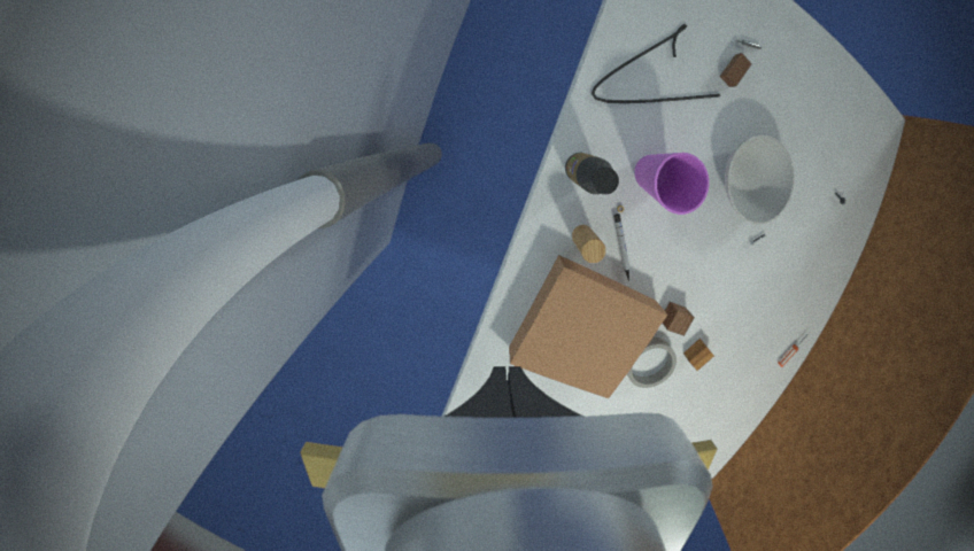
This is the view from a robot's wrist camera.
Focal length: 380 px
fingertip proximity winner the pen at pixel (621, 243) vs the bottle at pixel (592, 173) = bottle
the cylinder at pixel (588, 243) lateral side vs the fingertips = right
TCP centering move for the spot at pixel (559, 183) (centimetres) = right 9 and up 6
